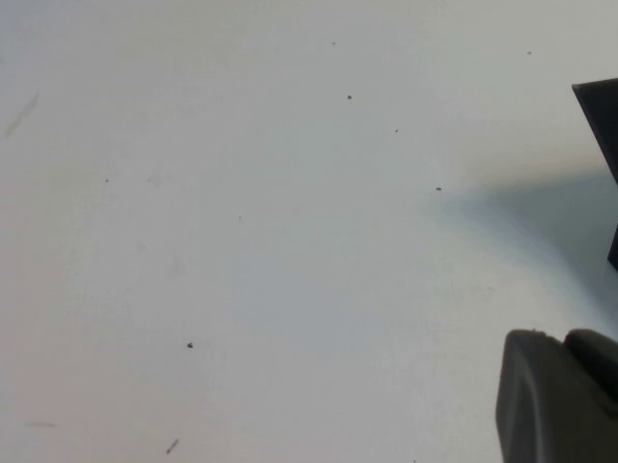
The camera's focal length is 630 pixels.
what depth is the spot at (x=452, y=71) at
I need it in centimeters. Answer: 42.2cm
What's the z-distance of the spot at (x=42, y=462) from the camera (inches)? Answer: 9.7in
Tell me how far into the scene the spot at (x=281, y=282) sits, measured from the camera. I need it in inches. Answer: 11.8in
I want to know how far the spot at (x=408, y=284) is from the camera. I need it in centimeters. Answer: 28.8cm
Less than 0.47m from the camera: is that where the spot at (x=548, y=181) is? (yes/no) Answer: yes
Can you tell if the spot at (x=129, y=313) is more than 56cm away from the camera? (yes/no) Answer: no
